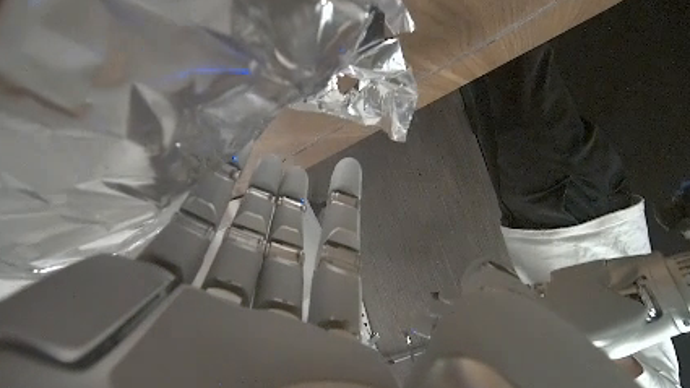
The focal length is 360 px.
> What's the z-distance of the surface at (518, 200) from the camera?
The camera is separated from the surface at (518, 200) by 0.98 metres.
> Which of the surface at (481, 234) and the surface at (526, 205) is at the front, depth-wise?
Comparing the surface at (481, 234) with the surface at (526, 205), the nearer to the camera is the surface at (526, 205).
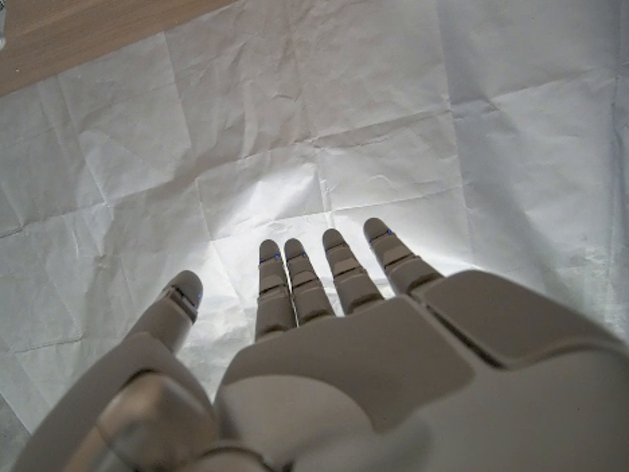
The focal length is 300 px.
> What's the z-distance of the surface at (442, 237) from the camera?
The camera is separated from the surface at (442, 237) by 0.58 metres.
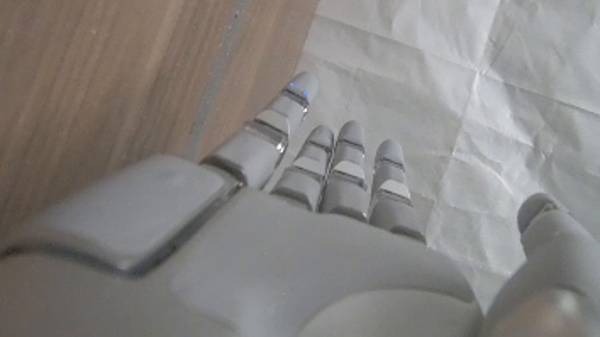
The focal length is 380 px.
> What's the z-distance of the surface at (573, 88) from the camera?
The camera is separated from the surface at (573, 88) by 0.44 metres.
